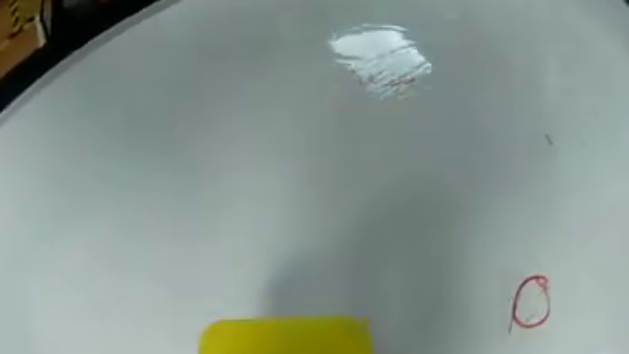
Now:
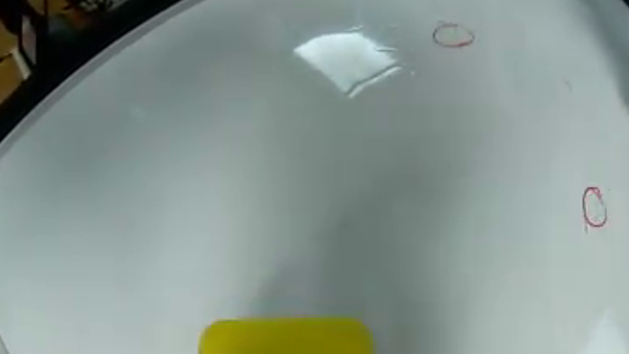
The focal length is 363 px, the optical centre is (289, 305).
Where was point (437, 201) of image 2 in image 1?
[300, 286]
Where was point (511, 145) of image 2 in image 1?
[428, 217]
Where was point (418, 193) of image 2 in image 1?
[279, 274]
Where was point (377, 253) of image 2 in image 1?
hidden
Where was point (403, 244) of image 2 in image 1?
hidden
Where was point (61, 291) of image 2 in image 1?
out of view
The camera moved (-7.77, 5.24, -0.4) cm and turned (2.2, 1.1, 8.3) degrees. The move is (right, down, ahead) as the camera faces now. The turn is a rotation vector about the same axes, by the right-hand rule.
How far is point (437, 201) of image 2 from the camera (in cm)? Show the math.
Match in image 1: (300, 286)
Lens distortion: too large to triangulate
Estimated depth ≈ 17.6 cm
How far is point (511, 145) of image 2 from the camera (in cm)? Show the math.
Match in image 1: (428, 217)
Lens distortion: too large to triangulate
Estimated depth ≈ 17.9 cm
